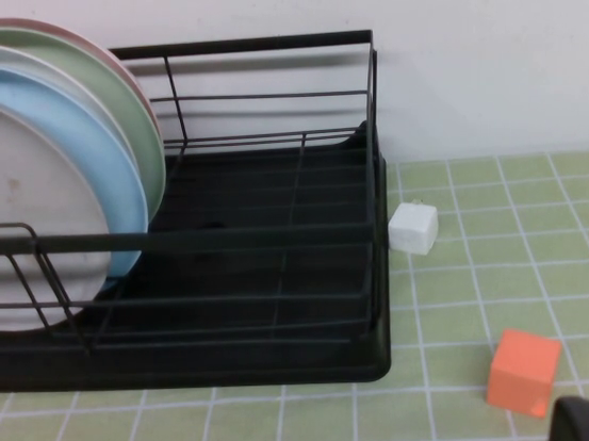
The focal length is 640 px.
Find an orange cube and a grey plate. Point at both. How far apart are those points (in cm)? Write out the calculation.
Orange cube: at (522, 371), depth ≈ 39.4 cm
Grey plate: at (49, 197), depth ≈ 45.2 cm
Gap in the image plane ≈ 33.1 cm
Depth gap = 45.2 − 39.4 = 5.8 cm
Distance = √(gap in the image plane² + depth gap²) = √(33.1² + 5.8²) = 33.6 cm
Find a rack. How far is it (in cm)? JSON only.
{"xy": [267, 240], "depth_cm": 37.6}
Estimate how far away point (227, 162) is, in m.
0.652
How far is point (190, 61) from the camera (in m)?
0.632
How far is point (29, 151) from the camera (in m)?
0.431
